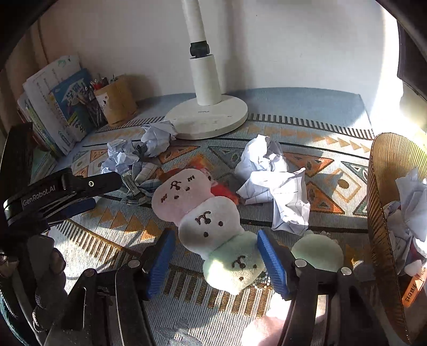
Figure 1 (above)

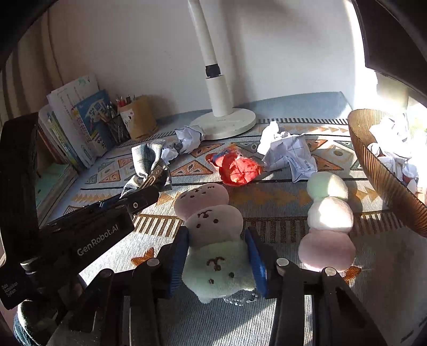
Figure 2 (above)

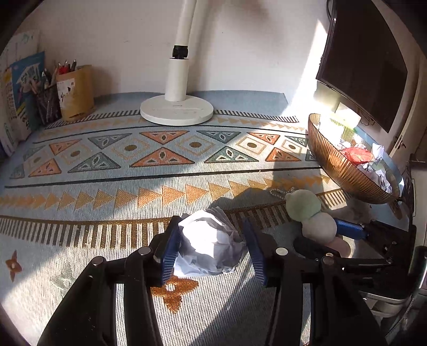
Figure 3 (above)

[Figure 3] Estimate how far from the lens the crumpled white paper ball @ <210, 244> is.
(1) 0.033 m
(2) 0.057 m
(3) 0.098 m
3
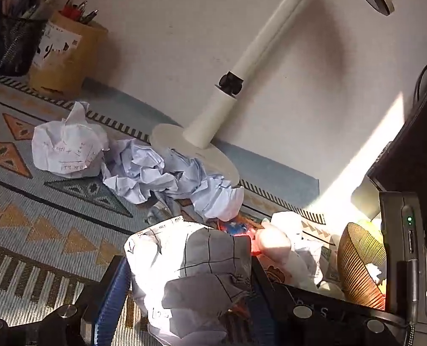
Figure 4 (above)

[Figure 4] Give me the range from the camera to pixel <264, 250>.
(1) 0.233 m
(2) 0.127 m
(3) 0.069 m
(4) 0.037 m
1
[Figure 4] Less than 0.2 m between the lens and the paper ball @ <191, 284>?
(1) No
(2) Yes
2
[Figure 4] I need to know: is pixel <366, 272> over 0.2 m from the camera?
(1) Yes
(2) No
1
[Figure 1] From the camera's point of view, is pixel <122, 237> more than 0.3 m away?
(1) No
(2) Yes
1
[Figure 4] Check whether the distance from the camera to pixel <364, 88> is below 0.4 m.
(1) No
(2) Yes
1
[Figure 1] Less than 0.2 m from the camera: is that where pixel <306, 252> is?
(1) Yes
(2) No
1
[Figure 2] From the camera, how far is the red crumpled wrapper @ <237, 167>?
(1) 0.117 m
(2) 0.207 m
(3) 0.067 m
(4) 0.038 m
2
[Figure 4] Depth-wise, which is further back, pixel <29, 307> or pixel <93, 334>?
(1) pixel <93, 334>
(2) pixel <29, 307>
2
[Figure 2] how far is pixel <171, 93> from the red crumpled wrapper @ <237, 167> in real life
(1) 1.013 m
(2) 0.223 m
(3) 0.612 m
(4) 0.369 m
4
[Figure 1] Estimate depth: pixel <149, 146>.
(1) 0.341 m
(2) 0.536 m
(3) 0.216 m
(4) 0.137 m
3
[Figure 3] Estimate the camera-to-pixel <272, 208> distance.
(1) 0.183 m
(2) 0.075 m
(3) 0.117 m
1
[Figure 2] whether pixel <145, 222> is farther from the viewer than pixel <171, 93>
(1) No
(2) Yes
1
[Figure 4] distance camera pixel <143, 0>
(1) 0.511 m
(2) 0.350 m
2
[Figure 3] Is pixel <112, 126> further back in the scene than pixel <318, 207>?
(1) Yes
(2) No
1
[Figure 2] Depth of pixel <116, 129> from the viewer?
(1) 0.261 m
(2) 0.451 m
2
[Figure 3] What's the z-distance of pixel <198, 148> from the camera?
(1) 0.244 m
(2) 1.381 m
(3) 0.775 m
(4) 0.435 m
1
